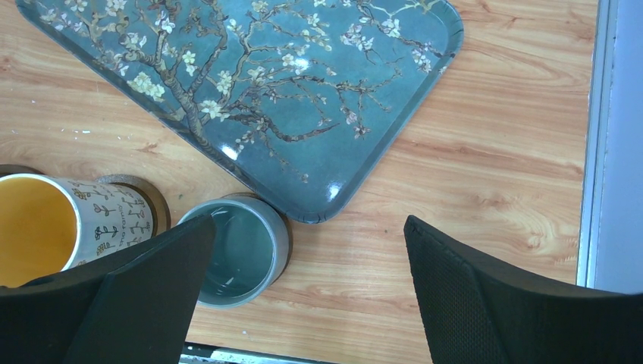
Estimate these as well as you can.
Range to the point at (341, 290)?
around 36.1 cm
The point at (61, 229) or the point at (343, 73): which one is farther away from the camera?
the point at (343, 73)
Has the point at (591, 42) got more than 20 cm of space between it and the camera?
yes
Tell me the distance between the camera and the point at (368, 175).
around 37.3 cm
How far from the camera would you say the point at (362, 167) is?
around 36.6 cm
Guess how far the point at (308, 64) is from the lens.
around 37.4 cm
